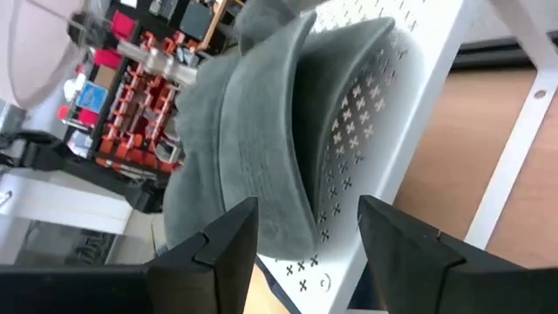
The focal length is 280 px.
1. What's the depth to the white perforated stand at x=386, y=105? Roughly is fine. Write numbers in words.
Sixteen centimetres.
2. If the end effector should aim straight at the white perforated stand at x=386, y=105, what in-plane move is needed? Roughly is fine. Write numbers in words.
Right by five centimetres, up by three centimetres.
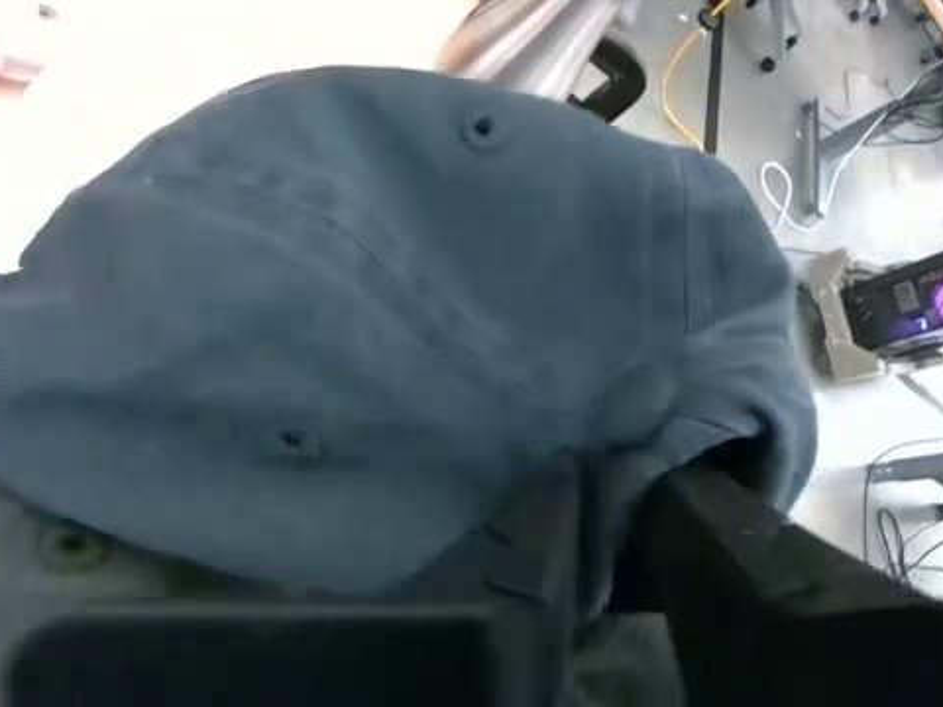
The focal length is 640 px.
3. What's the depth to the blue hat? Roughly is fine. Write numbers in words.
Eleven centimetres.
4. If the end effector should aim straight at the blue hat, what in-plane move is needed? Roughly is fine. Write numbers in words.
Left by four centimetres, up by three centimetres.
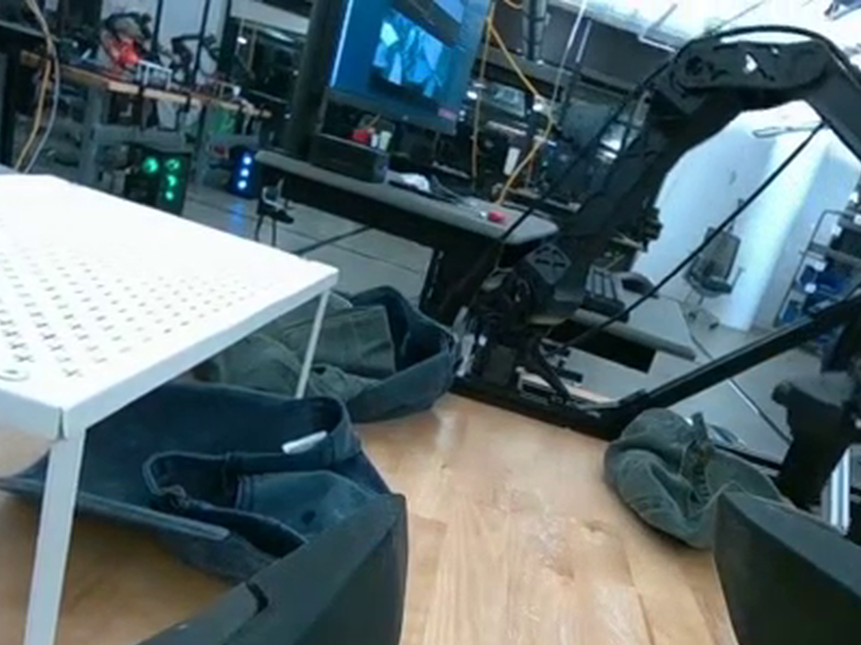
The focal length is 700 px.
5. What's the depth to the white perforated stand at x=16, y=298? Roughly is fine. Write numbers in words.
Twenty-eight centimetres.
